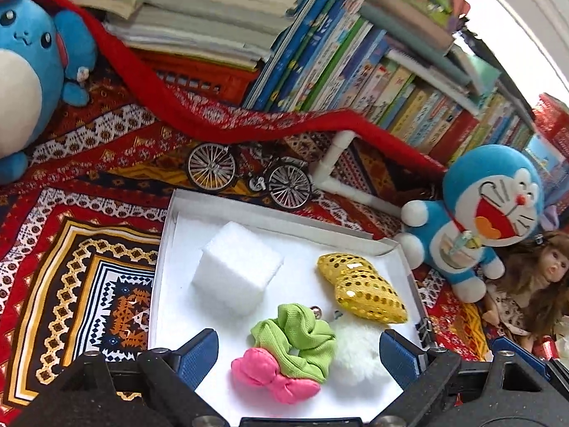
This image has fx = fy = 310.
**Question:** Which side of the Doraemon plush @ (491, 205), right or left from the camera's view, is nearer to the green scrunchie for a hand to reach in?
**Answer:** left

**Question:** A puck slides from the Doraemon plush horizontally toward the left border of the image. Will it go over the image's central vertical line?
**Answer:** yes

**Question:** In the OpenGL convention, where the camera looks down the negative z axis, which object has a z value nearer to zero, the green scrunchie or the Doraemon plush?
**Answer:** the green scrunchie

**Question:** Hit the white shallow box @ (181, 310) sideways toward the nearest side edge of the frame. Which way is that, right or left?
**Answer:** left

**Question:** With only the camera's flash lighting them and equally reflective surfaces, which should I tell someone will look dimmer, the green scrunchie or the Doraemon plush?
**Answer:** the Doraemon plush

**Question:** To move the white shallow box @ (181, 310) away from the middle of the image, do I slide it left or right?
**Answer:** left

